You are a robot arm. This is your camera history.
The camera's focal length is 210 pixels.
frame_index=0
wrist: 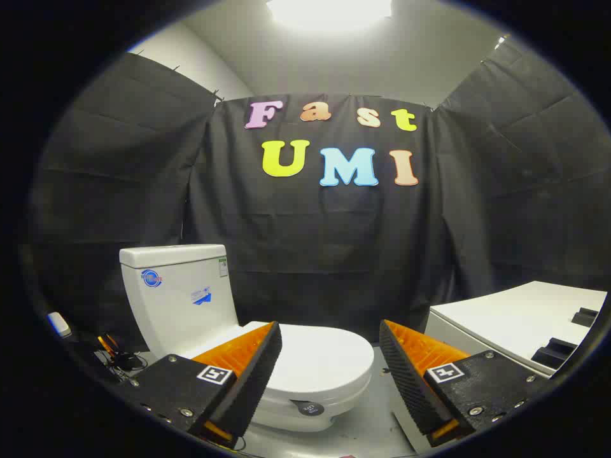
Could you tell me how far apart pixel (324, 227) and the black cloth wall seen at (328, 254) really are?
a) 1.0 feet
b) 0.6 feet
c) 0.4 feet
b
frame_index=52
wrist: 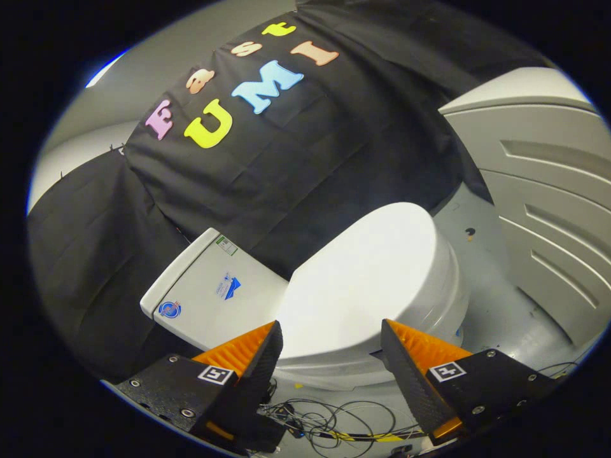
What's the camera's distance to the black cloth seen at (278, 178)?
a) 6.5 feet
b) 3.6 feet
b
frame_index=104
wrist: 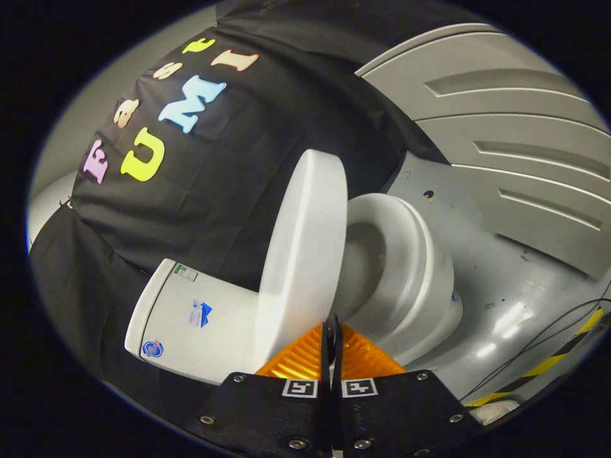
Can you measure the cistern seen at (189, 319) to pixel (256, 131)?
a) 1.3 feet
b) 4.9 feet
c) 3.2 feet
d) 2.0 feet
c
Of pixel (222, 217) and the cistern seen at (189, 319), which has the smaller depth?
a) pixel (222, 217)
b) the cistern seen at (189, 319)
b
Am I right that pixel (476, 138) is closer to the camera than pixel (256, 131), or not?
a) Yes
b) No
a
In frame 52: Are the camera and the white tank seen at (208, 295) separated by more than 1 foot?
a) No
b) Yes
b
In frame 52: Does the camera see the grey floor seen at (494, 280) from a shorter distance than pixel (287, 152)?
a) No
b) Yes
b
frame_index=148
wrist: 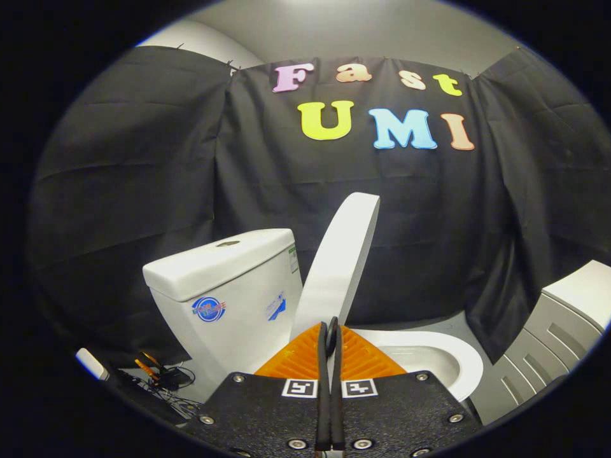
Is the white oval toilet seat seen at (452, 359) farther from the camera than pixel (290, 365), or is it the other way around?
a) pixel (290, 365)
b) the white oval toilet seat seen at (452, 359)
b
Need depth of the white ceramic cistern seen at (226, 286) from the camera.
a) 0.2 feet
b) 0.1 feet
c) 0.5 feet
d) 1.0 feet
d
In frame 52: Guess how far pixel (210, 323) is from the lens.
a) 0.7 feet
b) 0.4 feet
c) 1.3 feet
c
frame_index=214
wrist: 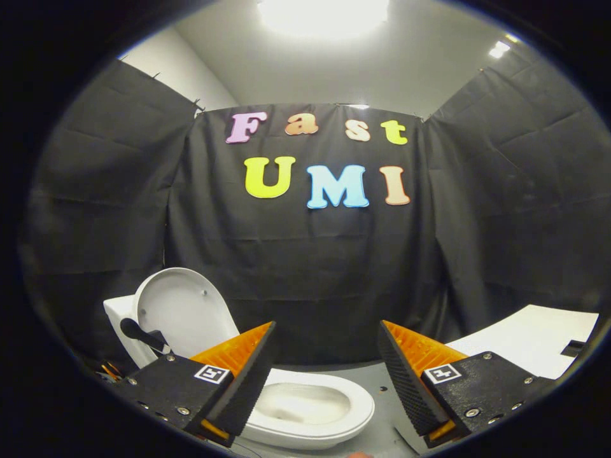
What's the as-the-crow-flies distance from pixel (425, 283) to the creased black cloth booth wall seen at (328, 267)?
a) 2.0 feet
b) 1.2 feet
a
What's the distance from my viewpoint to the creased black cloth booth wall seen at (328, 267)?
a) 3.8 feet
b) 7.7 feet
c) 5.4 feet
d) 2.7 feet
a
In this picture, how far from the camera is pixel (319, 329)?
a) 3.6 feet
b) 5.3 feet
a
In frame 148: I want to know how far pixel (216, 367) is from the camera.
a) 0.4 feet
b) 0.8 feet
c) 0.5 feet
b
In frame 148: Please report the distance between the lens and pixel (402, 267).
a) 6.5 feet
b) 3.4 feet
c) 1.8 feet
b
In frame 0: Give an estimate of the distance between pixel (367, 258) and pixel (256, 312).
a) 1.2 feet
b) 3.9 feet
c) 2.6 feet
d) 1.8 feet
c
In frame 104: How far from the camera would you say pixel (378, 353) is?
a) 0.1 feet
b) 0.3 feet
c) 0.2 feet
b
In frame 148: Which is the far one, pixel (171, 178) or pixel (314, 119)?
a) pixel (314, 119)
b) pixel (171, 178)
a
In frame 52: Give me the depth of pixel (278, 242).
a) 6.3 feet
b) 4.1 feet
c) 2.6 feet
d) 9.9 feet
b
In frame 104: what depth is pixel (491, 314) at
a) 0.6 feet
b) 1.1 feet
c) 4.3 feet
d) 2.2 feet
b
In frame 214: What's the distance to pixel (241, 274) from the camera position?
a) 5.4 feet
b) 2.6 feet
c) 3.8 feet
c
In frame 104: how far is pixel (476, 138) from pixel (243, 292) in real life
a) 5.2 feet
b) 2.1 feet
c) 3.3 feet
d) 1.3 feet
b
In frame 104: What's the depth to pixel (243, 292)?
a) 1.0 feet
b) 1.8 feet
b
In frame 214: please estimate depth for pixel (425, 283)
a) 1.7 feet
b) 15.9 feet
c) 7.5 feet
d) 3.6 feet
d
